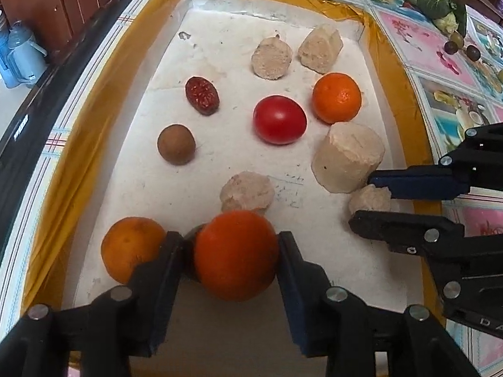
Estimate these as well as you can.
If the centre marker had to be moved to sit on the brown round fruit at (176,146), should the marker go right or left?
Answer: left
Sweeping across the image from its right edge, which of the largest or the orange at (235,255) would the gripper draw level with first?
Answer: the largest
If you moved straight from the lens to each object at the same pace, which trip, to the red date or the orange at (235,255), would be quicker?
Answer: the orange
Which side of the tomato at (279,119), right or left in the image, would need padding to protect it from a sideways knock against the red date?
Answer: left
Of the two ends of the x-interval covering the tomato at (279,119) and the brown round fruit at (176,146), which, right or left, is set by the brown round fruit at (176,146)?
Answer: left
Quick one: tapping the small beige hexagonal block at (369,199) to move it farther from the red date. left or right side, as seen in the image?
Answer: left
